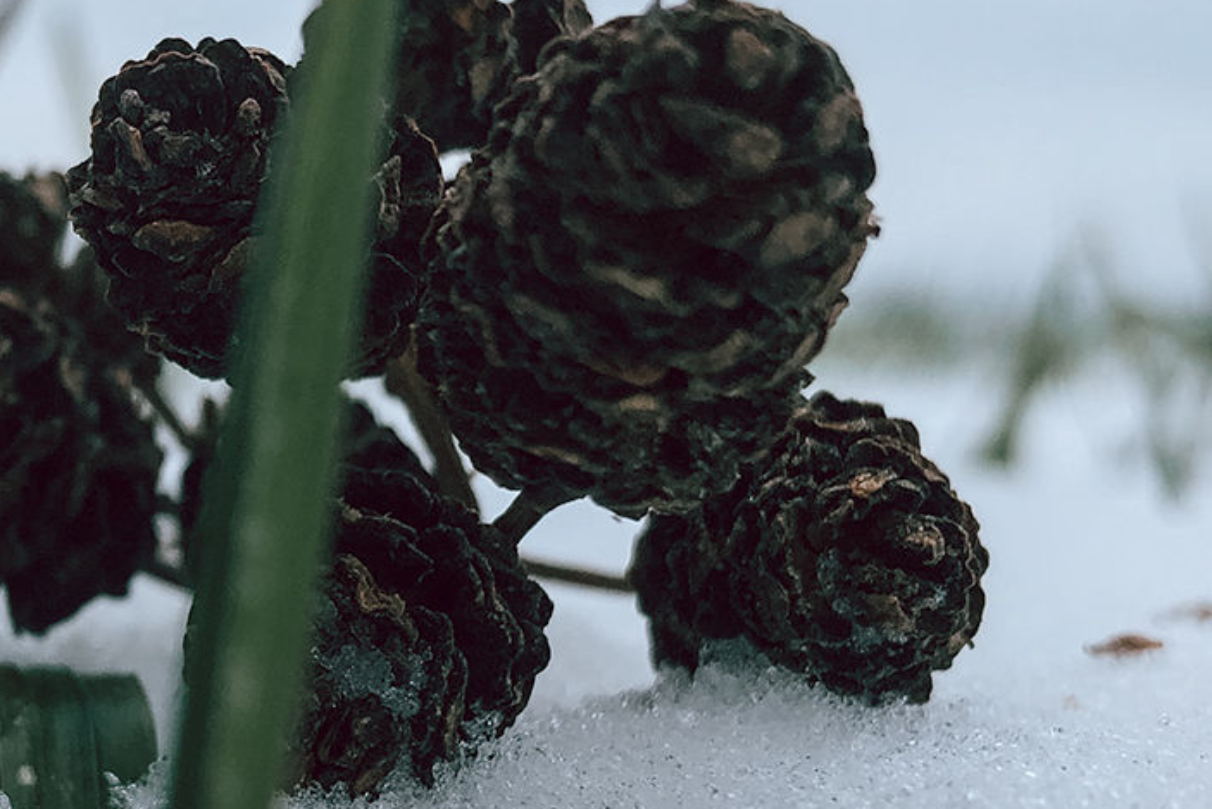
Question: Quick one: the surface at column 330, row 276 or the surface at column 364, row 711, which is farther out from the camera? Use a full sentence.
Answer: From the camera's viewpoint, the farther of the surface at column 364, row 711 and the surface at column 330, row 276 is the surface at column 364, row 711.

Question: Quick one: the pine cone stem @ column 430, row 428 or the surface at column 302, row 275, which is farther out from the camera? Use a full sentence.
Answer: From the camera's viewpoint, the farther of the surface at column 302, row 275 and the pine cone stem @ column 430, row 428 is the pine cone stem @ column 430, row 428.

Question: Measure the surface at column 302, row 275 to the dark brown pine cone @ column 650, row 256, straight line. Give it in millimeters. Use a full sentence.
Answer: From the surface at column 302, row 275 to the dark brown pine cone @ column 650, row 256 it is 17 mm.

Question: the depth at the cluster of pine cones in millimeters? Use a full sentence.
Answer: The z-distance from the camera to the cluster of pine cones is 93 mm.

